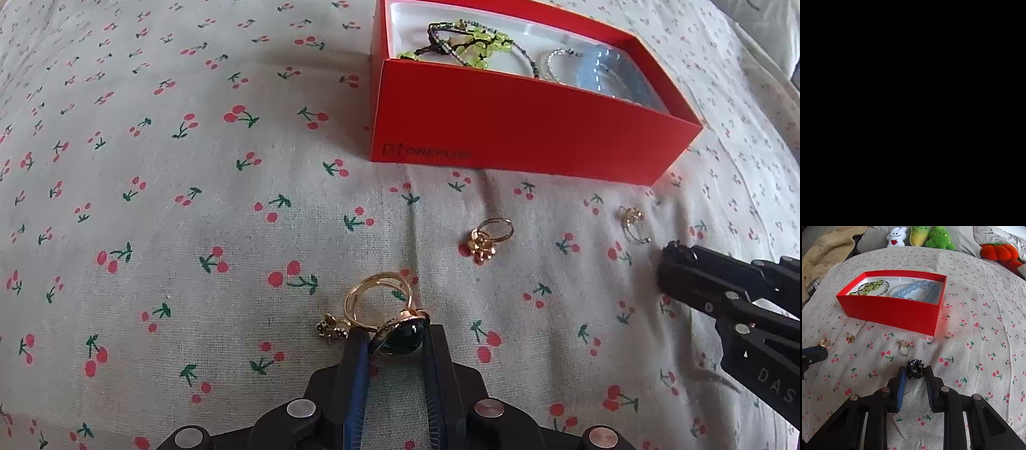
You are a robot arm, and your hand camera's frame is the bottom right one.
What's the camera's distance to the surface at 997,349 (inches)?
4.9 in
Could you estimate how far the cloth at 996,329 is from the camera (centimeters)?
14.7 cm
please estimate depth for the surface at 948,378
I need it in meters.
0.112 m
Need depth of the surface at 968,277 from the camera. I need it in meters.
0.255 m
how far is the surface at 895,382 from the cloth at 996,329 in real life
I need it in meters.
0.184 m
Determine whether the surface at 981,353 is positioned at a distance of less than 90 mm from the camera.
no
